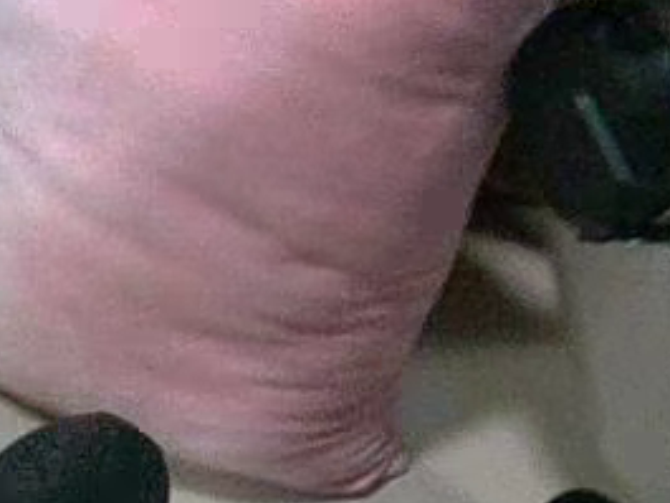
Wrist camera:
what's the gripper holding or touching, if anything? it seems to have something pink and wrinkled right up against it, but it's hard to tell if it's actually gripping it.
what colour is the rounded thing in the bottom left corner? black
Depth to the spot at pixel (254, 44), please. about 39cm
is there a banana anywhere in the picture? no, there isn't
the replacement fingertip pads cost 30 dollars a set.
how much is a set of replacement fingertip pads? a set costs 30 dollars.
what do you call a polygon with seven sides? a seven-sided polygon is called a heptagon.
